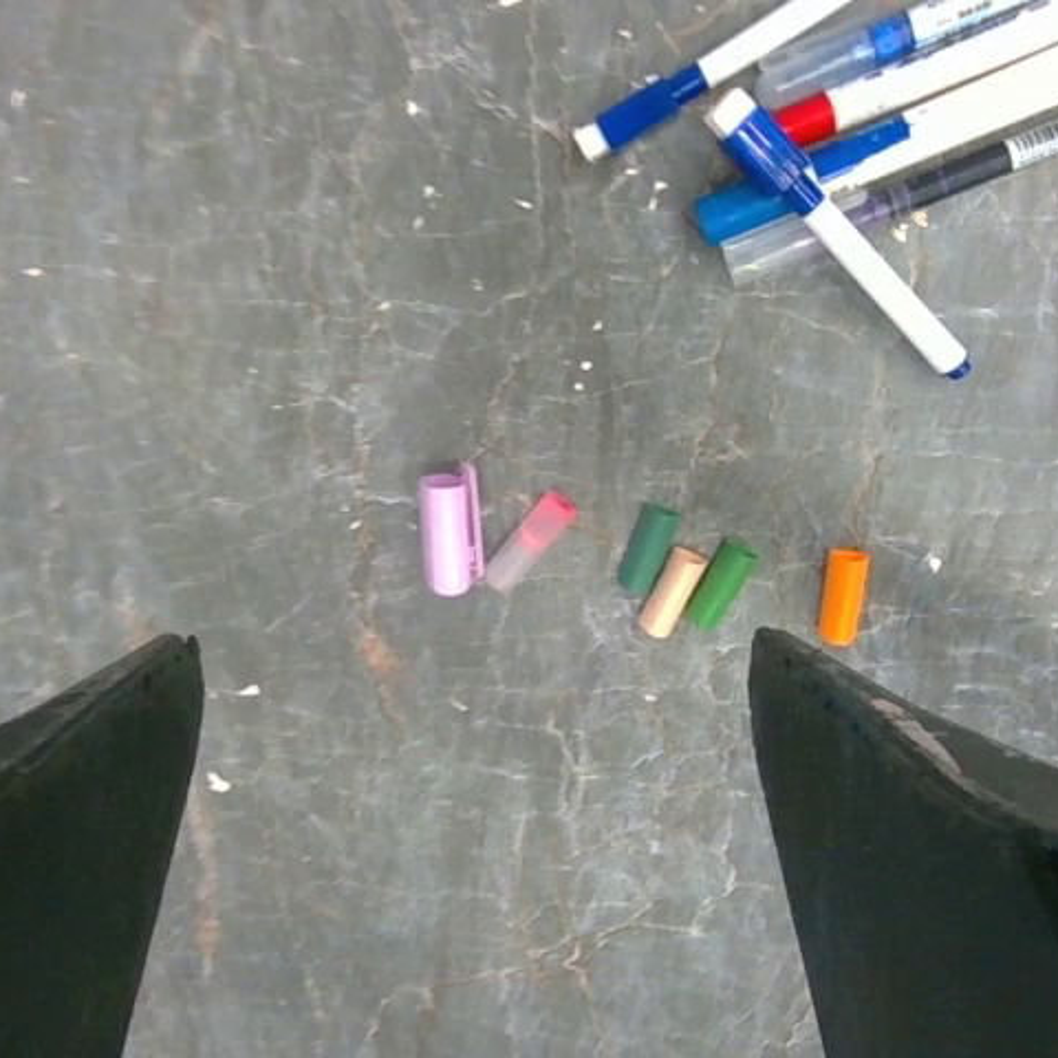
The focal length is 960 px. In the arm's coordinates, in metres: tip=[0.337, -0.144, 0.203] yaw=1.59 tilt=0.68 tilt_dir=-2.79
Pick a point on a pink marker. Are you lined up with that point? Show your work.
Pink marker: pixel (549, 516)
Spot straight below the gripper: (615, 454)
Error right in the picture ≈ -0.020 m
Error up in the picture ≈ -0.021 m
Picture right, in the arm's axes = (cos(yaw), sin(yaw)) = (cos(1.59), sin(1.59)) = (-0.019, 1.000)
Picture up, in the arm's axes = (-sin(yaw), cos(yaw)) = (-1.000, -0.019)
Move = error right × picture right + error up × picture up = -0.020 × (-0.019, 1.000) + (-0.021) × (-1.000, -0.019) = (0.021, -0.020) m
New position = tip + move = (0.337, -0.144) + (0.021, -0.020) = (0.358, -0.164) m
Distance to move = √(0.021² + (-0.020)²) = 0.029 m
Lined up (within 0.02 m)? 0.029 ≥ 0.02, so no
